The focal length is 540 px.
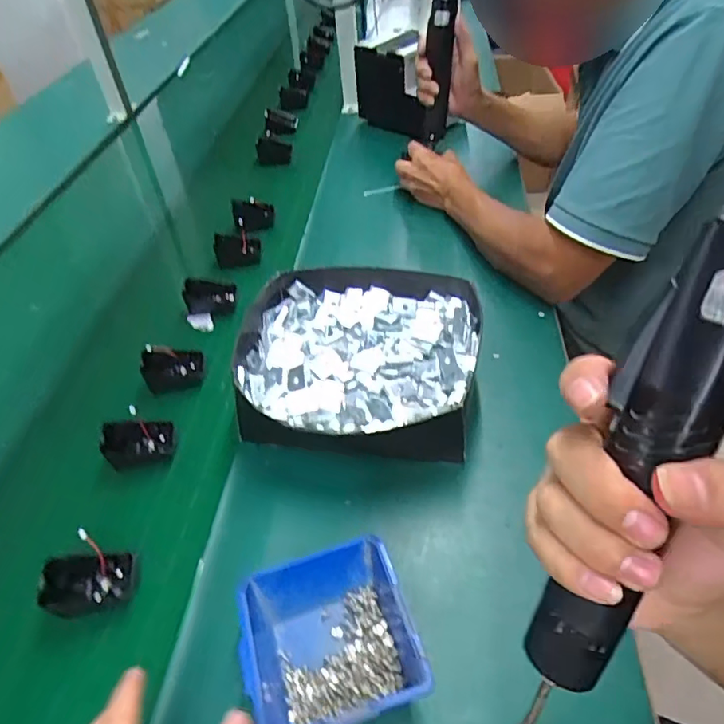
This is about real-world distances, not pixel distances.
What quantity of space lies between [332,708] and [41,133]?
146.9 centimetres

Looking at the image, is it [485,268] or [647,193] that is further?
[485,268]

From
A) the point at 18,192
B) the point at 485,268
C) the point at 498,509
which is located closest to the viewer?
the point at 498,509

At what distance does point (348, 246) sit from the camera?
30.05 inches

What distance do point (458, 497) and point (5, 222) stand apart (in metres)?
1.511

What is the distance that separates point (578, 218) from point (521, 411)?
0.708 ft

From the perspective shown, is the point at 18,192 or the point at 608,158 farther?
the point at 18,192

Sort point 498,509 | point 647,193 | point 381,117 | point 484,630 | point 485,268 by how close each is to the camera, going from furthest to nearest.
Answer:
point 381,117, point 485,268, point 647,193, point 498,509, point 484,630

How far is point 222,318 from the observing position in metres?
0.732

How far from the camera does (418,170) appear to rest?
82.7 cm

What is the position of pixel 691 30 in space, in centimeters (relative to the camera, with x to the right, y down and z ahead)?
(30.0, -30.1, 49.3)

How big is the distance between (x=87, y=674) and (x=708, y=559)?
2.500 ft

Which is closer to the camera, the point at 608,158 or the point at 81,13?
the point at 608,158

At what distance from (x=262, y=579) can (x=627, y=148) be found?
52.5 centimetres

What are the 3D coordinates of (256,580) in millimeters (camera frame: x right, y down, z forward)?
(-82, 169, 419)

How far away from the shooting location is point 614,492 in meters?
0.197

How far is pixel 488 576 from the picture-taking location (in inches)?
17.46

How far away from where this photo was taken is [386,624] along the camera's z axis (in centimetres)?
41.4

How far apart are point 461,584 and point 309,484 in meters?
0.163

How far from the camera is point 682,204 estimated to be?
22.66 inches

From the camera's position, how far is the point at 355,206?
83.0 cm

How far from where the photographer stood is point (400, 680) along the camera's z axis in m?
0.385

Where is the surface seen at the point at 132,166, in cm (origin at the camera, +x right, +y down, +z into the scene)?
(-58.2, -49.7, 137.8)
